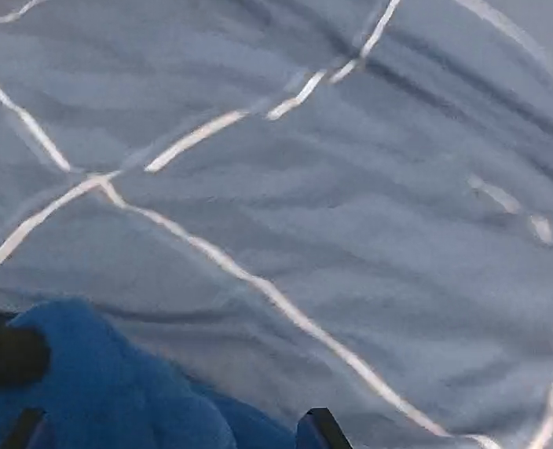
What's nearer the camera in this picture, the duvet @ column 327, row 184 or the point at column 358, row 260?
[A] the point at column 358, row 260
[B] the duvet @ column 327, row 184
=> [A] the point at column 358, row 260
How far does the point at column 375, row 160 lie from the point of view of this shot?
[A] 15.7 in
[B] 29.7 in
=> [A] 15.7 in
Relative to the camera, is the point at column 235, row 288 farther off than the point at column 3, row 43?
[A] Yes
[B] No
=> [B] No
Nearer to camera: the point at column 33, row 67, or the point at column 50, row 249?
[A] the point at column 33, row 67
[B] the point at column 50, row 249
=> [B] the point at column 50, row 249
